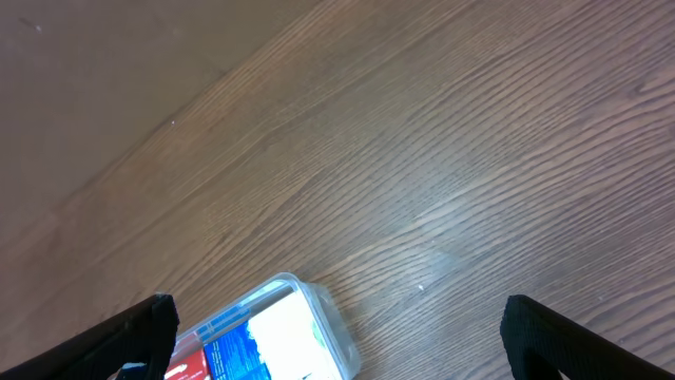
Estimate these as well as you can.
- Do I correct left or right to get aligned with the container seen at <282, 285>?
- Looks like left.
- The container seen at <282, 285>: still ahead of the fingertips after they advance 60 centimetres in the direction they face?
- No
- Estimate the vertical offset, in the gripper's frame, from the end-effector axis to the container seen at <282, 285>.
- It's 18.7 centimetres down in the gripper's frame.
